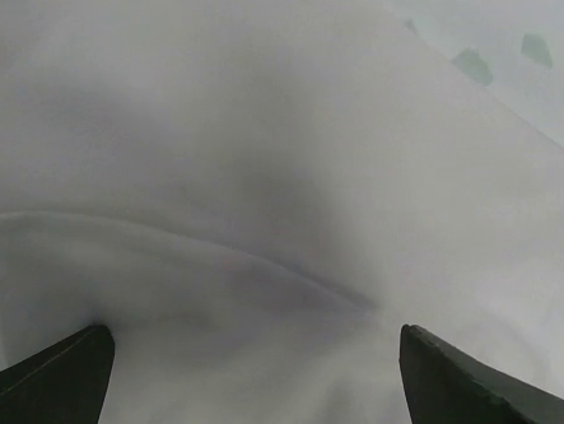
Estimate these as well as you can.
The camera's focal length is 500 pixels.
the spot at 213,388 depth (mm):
161
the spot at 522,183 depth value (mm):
176
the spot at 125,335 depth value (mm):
149
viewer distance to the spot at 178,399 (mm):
158
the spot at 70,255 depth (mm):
139
